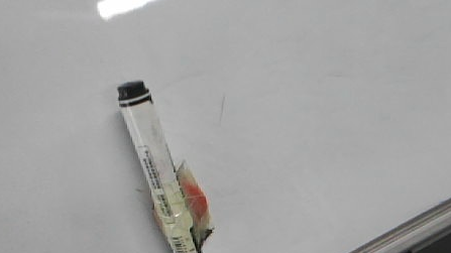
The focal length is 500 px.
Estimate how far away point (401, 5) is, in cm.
29.1
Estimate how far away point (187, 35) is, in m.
0.258
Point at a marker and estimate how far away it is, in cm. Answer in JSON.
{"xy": [134, 98], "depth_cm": 23.2}
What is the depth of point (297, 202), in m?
0.308
